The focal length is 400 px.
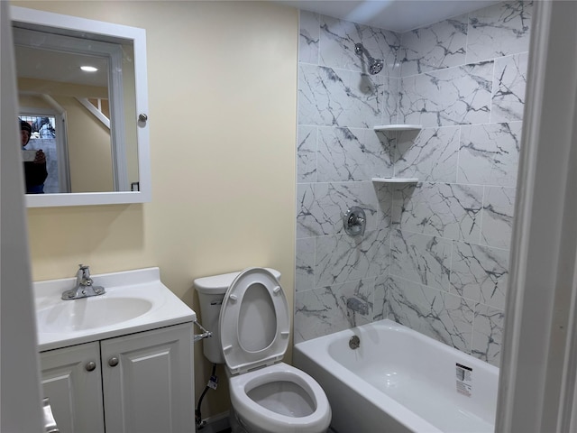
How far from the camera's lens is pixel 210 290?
2045 mm

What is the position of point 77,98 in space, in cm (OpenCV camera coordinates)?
(-92, -51, 175)

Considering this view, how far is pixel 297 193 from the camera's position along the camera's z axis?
244 cm

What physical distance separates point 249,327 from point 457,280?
129 centimetres

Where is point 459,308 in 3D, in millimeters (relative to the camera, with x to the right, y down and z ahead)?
(1038, 562, 2439)

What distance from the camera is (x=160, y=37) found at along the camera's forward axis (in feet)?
6.31

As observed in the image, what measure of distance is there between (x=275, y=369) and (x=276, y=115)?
1410 millimetres

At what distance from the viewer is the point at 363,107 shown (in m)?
2.62

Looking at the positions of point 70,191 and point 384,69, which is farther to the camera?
point 384,69

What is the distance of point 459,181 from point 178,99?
166 cm

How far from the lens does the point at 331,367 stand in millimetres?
2285

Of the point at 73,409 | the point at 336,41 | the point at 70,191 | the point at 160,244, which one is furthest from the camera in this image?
the point at 336,41

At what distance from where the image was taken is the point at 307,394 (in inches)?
79.8

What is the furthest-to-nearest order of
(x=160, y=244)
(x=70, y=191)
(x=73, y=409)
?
(x=160, y=244) → (x=70, y=191) → (x=73, y=409)

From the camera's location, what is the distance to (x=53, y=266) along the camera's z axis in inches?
70.9

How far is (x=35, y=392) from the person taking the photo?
349mm

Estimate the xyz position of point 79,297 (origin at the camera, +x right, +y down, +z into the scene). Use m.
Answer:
(-0.93, 0.36, 1.79)

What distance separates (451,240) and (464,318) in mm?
475

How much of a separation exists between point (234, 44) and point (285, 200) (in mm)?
904

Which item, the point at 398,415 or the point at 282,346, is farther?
the point at 282,346

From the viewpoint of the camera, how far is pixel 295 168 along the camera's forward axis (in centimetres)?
242

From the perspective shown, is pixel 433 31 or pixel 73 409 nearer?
pixel 73 409

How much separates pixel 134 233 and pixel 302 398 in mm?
1198
